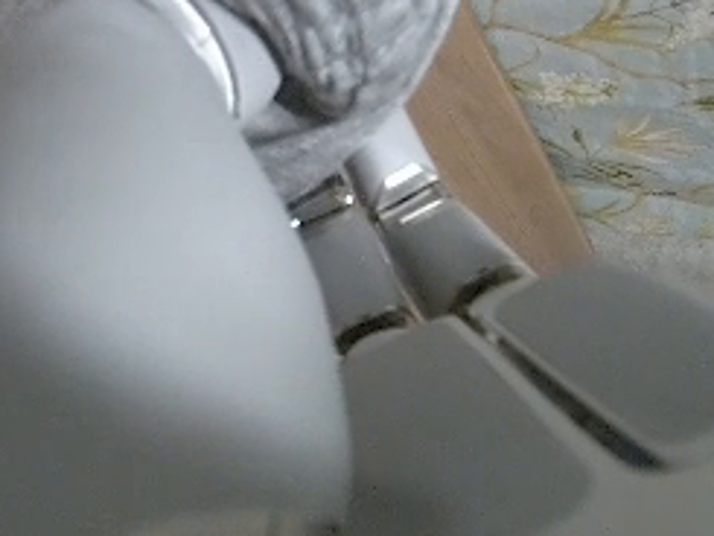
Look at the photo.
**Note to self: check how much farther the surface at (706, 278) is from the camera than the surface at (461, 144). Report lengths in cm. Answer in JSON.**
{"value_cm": 34.3}

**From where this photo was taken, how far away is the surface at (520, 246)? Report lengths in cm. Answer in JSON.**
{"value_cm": 90.4}

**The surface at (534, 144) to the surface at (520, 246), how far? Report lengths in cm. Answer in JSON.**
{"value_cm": 12.5}

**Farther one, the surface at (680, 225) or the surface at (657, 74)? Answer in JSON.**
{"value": "surface at (680, 225)"}

